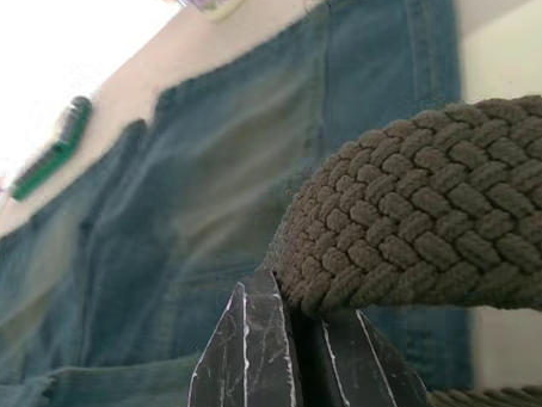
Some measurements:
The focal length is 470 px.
Depth-wise, how much farther is the spot at pixel (22, 276) than the spot at pixel (198, 210)? (Unit: m) Answer in a sentence.

The range offset of the spot at pixel (22, 276) beyond the spot at pixel (198, 210) is 0.176 metres.

Quick one: the spot at pixel (127, 375) nearer the lens than the spot at pixel (2, 372)?

yes

What's the spatial distance between the spot at pixel (127, 375) and the spot at pixel (198, 210)? (Unit: m) Answer in a sentence.

The spot at pixel (127, 375) and the spot at pixel (198, 210) are 0.109 metres apart.

What's the z-distance of the spot at pixel (155, 245) from the camera? (Unit: m) Answer in a sentence.

The spot at pixel (155, 245) is at a depth of 0.308 metres.

camera to the spot at pixel (44, 298) longer than camera to the spot at pixel (7, 291)?

no

Let me check the distance from the spot at pixel (22, 276) to the spot at pixel (7, 291). (Unit: m) Answer in a sentence.

The segment joining the spot at pixel (22, 276) and the spot at pixel (7, 291) has a length of 0.024 metres.

